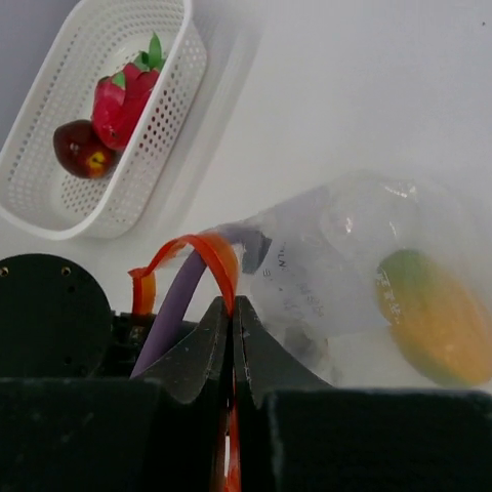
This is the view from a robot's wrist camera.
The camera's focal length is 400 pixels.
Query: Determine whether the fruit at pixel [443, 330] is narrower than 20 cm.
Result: yes
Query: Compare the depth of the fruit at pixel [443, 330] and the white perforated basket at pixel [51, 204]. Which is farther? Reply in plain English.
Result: Of the fruit at pixel [443, 330] and the white perforated basket at pixel [51, 204], the camera is farther from the white perforated basket.
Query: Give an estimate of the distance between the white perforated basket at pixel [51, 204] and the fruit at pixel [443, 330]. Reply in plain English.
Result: The segment joining the white perforated basket at pixel [51, 204] and the fruit at pixel [443, 330] has a length of 54.6 cm.
